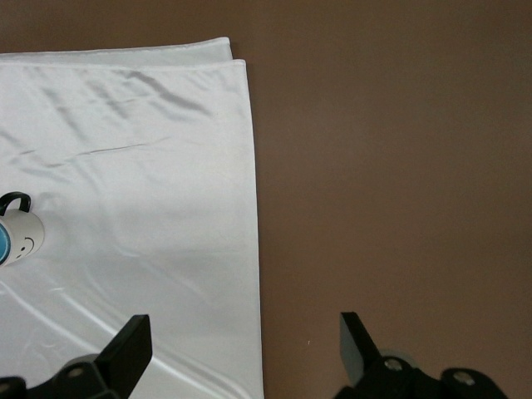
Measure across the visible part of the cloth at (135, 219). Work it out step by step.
True size ≈ 38.5 cm
Endpoints: (42, 220), (256, 218)
Apparent size = √((256 − 42)² + (220 − 218)²) = 214 px
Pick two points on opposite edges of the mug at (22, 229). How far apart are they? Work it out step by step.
True size ≈ 10.8 cm
Endpoints: (22, 193), (22, 257)
Apparent size = 257 − 193 = 64 px
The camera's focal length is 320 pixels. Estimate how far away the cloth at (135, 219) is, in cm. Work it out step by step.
Depth = focal length × true size ÷ apparent size = 320 × 38.5 ÷ 214 = 57.6 cm
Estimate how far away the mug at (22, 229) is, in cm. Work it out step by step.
Depth = focal length × true size ÷ apparent size = 320 × 10.8 ÷ 64 = 54.0 cm
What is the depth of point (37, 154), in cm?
55.8
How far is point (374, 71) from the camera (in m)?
0.573
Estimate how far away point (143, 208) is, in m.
0.578
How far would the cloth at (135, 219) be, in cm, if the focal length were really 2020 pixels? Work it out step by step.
Depth = focal length × true size ÷ apparent size = 2020 × 38.5 ÷ 214 = 363.4 cm
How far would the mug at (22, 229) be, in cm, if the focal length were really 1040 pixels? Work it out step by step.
Depth = focal length × true size ÷ apparent size = 1040 × 10.8 ÷ 64 = 175.5 cm
